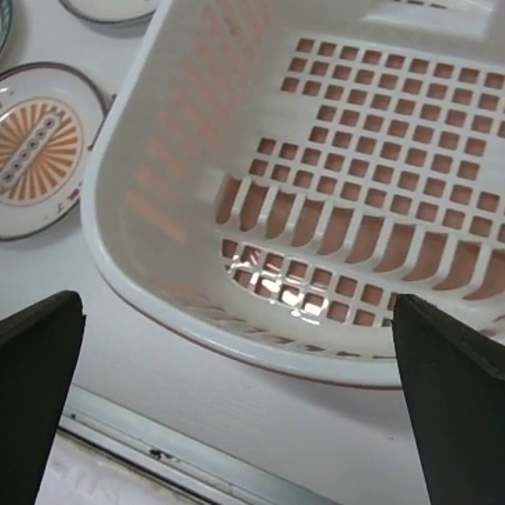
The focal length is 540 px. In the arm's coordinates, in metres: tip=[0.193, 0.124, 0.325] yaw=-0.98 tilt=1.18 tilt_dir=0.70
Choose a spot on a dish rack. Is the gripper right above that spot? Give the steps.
Dish rack: pixel (377, 104)
Where the gripper would land: (317, 350)
Offset right in the image ≈ 0.037 m
Offset up in the image ≈ 0.229 m
Image right, in the arm's axes = (cos(yaw), sin(yaw)) = (cos(-0.98), sin(-0.98)) = (0.557, -0.830)
Image up, in the arm's axes = (-sin(yaw), cos(yaw)) = (0.830, 0.557)
Move = offset right * image right + offset up * image up = 0.037 * (0.557, -0.830) + 0.229 * (0.830, 0.557) = (0.211, 0.097) m
New position = tip + move = (0.193, 0.124) + (0.211, 0.097) = (0.404, 0.221) m
Distance to move = sqrt(0.211^2 + 0.097^2) = 0.232 m
Lined up (within 0.02 m)? 0.232 >= 0.02, so no
